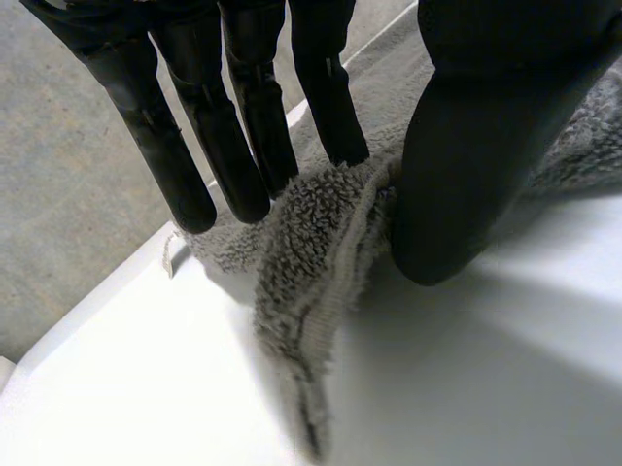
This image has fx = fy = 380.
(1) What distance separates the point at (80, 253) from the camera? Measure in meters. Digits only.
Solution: 0.548
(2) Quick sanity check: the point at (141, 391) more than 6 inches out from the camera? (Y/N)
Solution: Y
